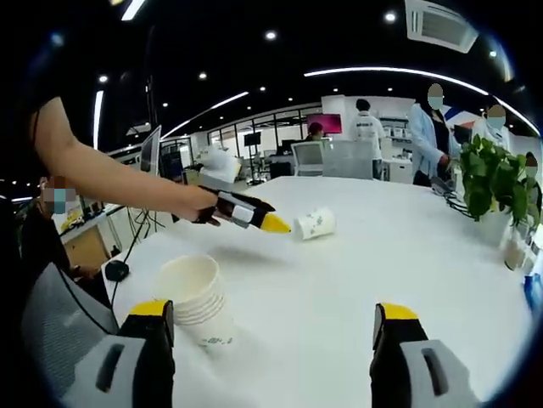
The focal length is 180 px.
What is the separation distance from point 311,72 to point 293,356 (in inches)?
160.10

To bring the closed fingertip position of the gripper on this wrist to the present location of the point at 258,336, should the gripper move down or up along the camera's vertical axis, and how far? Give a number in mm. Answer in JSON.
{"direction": "down", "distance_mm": 95}

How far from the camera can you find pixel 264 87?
341.6 cm

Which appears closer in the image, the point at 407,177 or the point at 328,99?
the point at 407,177

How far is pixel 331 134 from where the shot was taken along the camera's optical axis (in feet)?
8.923

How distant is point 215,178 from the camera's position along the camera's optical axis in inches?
11.41

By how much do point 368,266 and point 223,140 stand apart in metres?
5.979

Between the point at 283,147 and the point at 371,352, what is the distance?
4947mm

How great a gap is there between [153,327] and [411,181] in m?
2.943

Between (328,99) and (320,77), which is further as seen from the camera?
(328,99)

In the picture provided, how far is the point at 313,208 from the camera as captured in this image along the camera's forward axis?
0.601 meters

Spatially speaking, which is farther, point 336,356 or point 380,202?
point 380,202

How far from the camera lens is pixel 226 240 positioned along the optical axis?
452 millimetres

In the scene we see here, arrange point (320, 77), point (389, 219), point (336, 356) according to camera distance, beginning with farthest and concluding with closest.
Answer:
point (320, 77) → point (389, 219) → point (336, 356)

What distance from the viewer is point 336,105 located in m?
4.064

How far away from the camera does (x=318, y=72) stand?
8.543 ft

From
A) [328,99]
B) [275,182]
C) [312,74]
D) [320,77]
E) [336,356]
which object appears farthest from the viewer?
[328,99]

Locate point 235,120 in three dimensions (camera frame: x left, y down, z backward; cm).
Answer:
(124.7, -331.4, -519.3)

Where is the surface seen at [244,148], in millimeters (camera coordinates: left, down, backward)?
(897, -2281, -5327)

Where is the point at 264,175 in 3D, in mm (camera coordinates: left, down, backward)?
(259, -1326, -5219)

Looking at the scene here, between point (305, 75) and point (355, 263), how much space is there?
3.910m

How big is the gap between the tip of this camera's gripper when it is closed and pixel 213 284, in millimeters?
62

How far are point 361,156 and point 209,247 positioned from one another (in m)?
1.436

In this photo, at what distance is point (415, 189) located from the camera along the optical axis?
708 millimetres

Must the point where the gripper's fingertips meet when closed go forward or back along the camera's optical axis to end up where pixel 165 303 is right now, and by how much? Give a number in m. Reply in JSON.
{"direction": "back", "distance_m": 0.038}

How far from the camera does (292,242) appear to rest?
0.412 metres

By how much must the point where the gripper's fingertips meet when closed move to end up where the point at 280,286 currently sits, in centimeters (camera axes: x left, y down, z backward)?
(-0.1, 5.4, -15.6)
